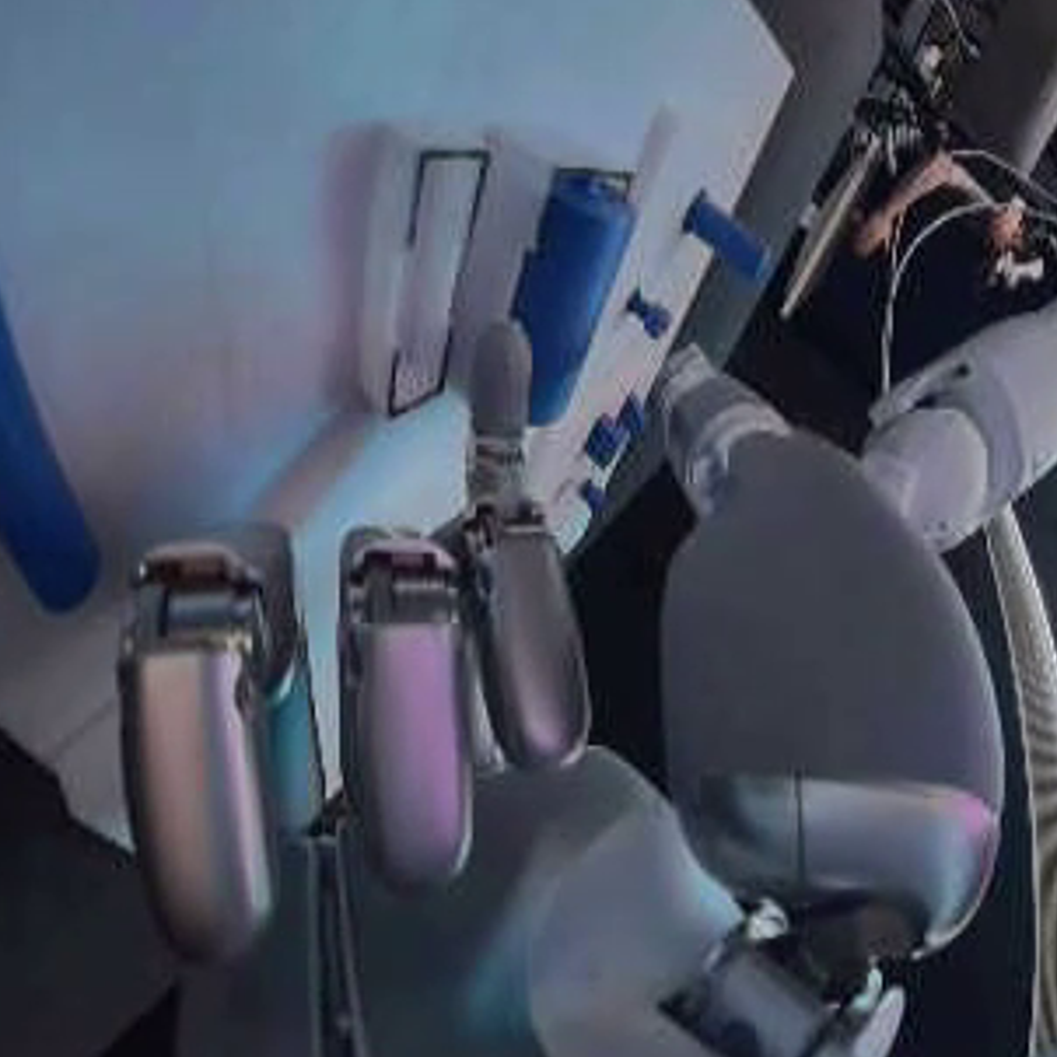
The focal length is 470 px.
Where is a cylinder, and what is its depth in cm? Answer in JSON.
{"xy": [561, 281], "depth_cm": 11.7}
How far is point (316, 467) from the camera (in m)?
0.114
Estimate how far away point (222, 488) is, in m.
0.090
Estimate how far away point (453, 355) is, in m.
0.126
